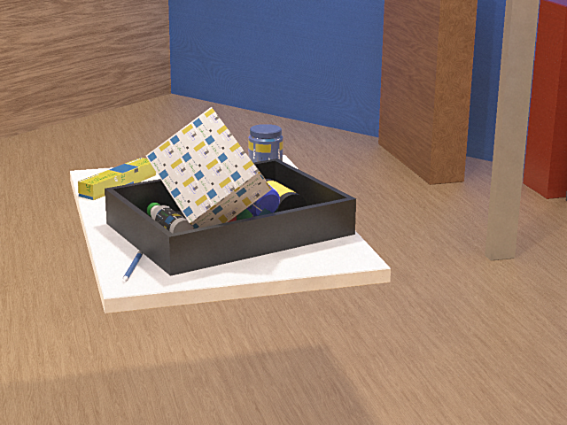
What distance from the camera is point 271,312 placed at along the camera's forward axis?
3.198 metres

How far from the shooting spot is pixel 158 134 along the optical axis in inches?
198.55

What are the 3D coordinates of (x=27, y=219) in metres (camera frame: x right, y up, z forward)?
(-0.976, -0.025, 3.941)

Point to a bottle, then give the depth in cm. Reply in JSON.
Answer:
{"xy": [168, 218], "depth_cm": 199.0}

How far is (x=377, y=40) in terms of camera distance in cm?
486.9

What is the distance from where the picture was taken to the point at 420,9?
4285mm

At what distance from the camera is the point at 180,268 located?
1.844m

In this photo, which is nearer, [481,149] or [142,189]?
[142,189]

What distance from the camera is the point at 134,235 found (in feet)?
6.416

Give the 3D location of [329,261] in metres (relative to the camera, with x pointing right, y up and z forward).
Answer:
(0.084, -0.091, 1.905)

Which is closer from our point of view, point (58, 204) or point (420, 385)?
point (420, 385)

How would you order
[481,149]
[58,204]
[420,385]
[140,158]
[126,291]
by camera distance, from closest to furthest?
1. [126,291]
2. [140,158]
3. [420,385]
4. [58,204]
5. [481,149]

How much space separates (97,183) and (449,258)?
68.17 inches

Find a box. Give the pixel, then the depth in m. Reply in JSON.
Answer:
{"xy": [115, 178], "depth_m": 2.247}

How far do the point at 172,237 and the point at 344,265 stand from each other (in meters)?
0.320

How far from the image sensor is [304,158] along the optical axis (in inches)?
184.50

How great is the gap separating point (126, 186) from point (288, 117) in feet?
10.881

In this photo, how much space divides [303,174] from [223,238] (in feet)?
1.091

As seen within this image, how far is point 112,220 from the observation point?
2.046 metres
